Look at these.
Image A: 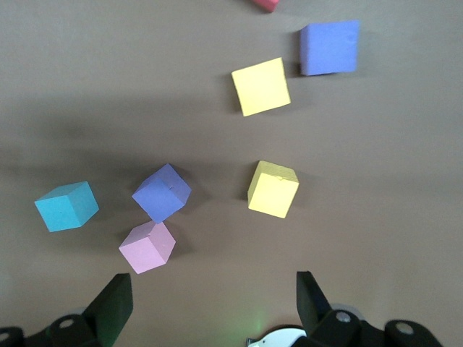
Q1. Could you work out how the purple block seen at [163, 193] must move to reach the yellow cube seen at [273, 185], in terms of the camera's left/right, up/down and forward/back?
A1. 164 mm to the right, 11 mm up, 9 mm back

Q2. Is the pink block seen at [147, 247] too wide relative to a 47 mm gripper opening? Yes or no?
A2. yes

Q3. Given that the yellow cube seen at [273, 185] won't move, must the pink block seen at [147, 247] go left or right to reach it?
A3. right

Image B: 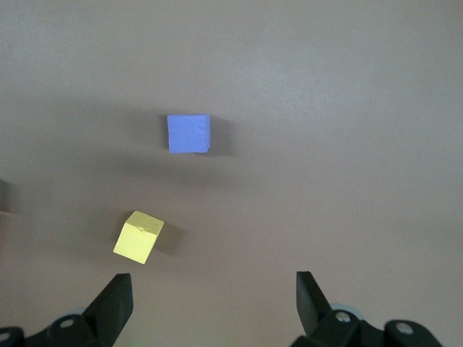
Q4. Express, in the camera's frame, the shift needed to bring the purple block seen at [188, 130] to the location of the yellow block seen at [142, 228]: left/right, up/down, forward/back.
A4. 90 mm to the left, 161 mm down, 49 mm forward

